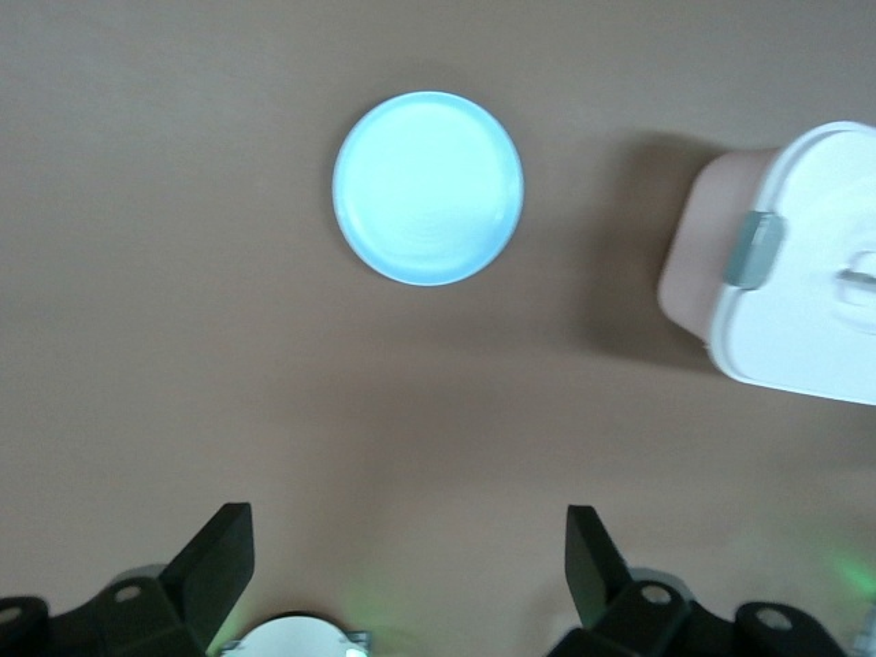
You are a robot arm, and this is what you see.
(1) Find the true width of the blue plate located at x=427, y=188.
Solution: Around 18.8 centimetres across.
